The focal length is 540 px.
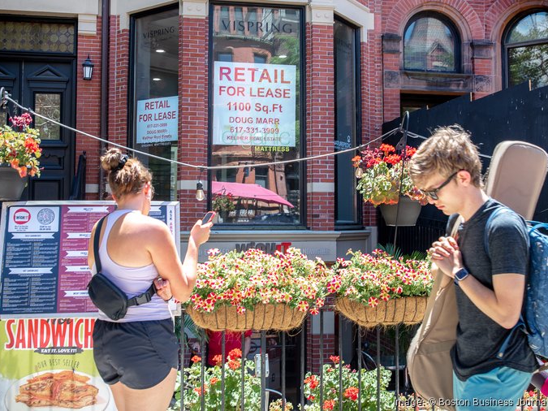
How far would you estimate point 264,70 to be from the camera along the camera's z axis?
28.4 ft

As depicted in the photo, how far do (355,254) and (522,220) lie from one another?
2.21 m

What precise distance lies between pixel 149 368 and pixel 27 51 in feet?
27.6

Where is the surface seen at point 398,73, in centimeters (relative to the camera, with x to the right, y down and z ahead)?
(235, -250, 1036)

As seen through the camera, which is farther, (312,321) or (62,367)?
(312,321)

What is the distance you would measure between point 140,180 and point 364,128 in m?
7.56

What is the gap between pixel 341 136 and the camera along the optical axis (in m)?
9.57

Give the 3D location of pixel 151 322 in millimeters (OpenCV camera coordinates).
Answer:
(-592, 567, 2597)

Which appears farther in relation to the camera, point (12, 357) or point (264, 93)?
point (264, 93)

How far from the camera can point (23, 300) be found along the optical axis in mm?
3676

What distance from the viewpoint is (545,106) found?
625 cm

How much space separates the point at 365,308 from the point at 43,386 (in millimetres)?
2323

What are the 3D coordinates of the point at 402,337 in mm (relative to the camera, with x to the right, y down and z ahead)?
(1846, 1902, 7869)

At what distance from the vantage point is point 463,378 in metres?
2.17

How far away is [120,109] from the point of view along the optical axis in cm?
901

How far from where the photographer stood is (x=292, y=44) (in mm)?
8843

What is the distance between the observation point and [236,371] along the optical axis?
14.2 feet

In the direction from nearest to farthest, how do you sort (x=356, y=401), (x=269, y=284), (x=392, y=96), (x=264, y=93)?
1. (x=269, y=284)
2. (x=356, y=401)
3. (x=264, y=93)
4. (x=392, y=96)

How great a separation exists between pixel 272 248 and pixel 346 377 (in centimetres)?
394

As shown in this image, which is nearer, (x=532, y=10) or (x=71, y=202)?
(x=71, y=202)

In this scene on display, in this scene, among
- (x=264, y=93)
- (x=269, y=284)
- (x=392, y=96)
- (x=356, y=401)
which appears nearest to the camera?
(x=269, y=284)

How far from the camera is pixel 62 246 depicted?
383cm

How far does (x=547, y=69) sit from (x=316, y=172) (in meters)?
5.52
